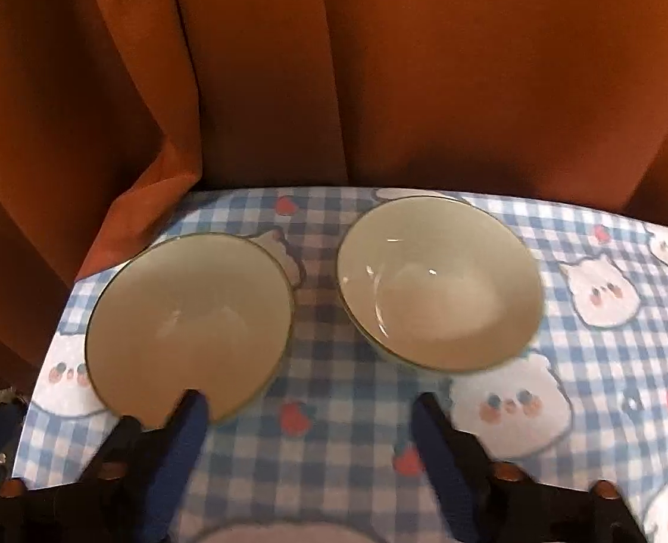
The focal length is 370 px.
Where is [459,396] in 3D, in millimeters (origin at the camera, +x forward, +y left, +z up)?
(228, -86, -83)

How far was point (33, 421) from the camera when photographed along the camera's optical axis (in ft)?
0.67

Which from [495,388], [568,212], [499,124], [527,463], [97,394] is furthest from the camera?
[568,212]

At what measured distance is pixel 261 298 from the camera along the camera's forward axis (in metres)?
0.21

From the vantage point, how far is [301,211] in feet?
1.09

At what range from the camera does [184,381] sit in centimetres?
20.6

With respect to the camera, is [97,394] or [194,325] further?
[194,325]

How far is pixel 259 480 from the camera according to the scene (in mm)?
195

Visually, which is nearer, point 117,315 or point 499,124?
point 117,315

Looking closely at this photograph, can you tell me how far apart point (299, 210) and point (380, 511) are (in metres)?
0.25

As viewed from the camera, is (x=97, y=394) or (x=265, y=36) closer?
(x=97, y=394)

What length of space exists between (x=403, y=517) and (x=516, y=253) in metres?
0.18

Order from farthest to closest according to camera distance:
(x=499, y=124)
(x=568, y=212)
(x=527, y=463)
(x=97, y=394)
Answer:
1. (x=568, y=212)
2. (x=499, y=124)
3. (x=527, y=463)
4. (x=97, y=394)

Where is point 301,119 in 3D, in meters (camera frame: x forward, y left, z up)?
(0.279, 0.025, 0.124)

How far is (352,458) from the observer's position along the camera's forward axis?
20.5 centimetres

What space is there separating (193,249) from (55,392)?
0.17 m

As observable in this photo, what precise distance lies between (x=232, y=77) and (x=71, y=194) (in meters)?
0.22

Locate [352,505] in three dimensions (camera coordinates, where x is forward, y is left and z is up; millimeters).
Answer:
(186, -13, -138)

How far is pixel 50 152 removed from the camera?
0.26 meters

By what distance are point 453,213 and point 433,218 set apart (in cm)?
1.5

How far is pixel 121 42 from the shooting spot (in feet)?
0.56

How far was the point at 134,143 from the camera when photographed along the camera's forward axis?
34.9 centimetres

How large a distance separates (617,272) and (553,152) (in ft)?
0.45
